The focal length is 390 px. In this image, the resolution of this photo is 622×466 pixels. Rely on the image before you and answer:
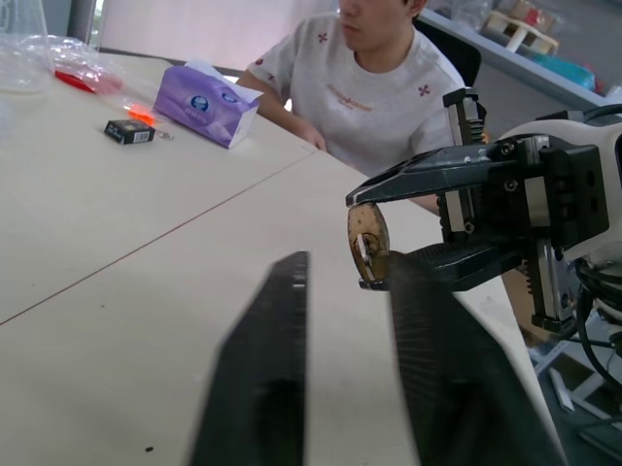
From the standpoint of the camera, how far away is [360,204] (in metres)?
0.12

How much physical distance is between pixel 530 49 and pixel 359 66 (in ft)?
3.18

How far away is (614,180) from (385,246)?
100 millimetres

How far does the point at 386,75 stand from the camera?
0.84m

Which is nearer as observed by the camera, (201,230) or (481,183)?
(481,183)

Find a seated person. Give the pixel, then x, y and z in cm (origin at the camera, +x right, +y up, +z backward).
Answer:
(373, 87), at (14.1, 33.9, -85.8)

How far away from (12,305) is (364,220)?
0.693ft

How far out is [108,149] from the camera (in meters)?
0.40

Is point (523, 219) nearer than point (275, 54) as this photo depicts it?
Yes

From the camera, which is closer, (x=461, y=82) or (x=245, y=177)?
(x=245, y=177)

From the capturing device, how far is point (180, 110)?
0.52 meters

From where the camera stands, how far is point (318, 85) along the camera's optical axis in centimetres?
90.2

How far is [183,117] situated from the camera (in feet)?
1.72

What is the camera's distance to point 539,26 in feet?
4.65

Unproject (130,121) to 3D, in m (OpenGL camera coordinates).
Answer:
(-0.208, 0.133, -0.435)

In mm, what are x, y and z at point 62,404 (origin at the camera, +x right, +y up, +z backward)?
(-119, -80, -180)

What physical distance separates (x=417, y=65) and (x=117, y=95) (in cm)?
61.3

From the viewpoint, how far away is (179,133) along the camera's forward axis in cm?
50.9
